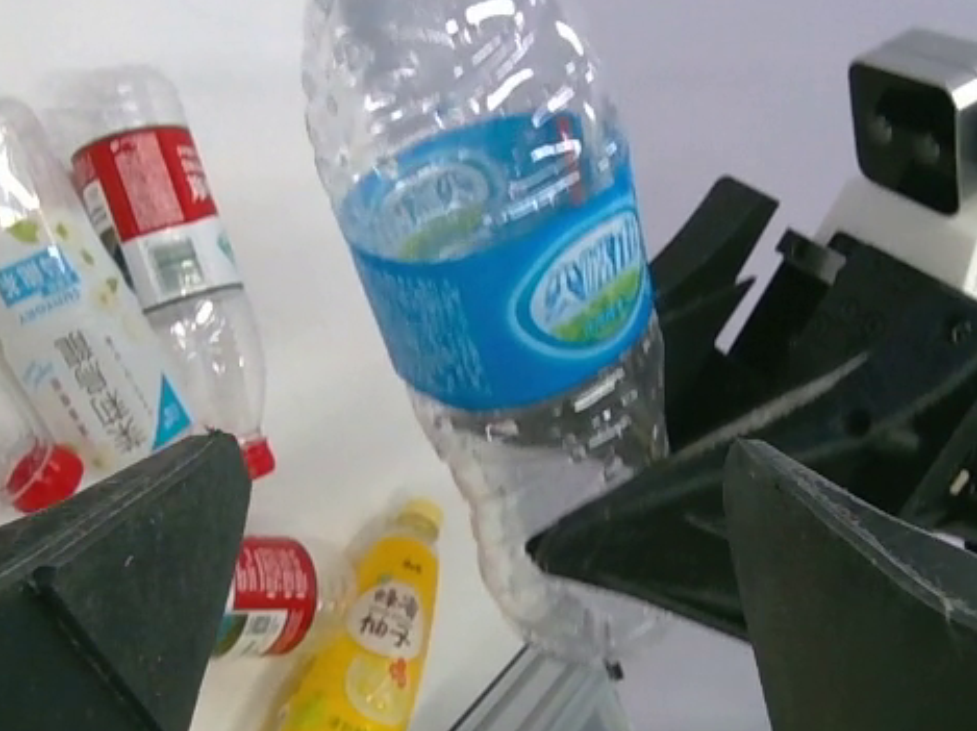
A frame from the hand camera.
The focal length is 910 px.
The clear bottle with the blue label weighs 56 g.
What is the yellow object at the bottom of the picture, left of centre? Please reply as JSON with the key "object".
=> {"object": "bottle"}
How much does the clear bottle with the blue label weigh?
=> 56 g
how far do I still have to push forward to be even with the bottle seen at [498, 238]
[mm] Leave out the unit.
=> 51
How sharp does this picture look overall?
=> Somewhat soft and slightly blurry
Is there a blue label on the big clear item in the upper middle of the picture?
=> Yes, it has a blue label wrapped around it.
